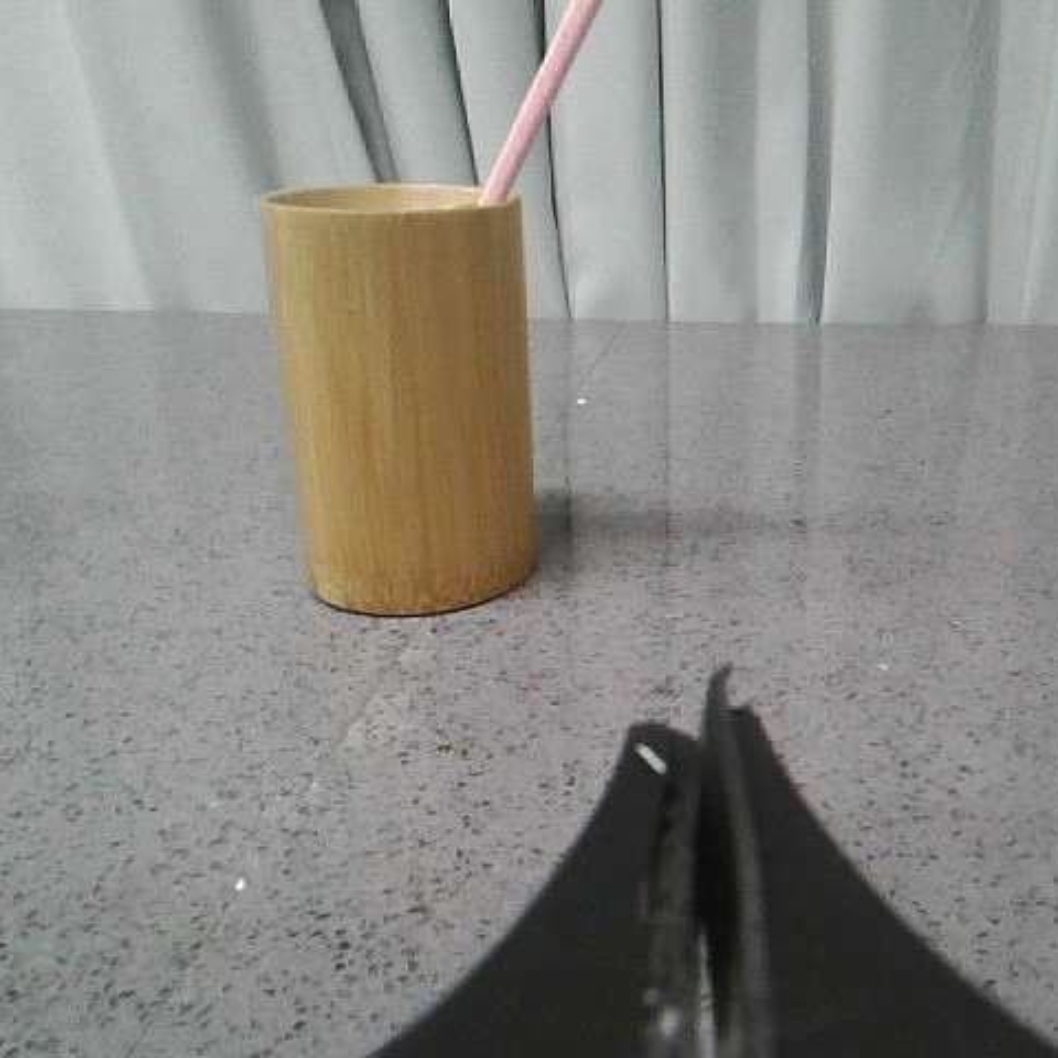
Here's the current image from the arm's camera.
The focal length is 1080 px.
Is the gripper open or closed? Closed
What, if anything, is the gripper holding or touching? Nothing
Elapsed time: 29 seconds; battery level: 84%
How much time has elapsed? 29 seconds
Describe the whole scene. A yellow-brown bamboo cup stands on a shiny, speckled grey surface, with a thin pale pink stick leaning out of it. A pale grey-white curtain hangs in folds behind it. The dark tips of a gripper show at the bottom of the view.
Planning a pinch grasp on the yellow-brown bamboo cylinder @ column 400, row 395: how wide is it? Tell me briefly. In reality, the yellow-brown bamboo cylinder @ column 400, row 395 is 7.6 centimetres wide.
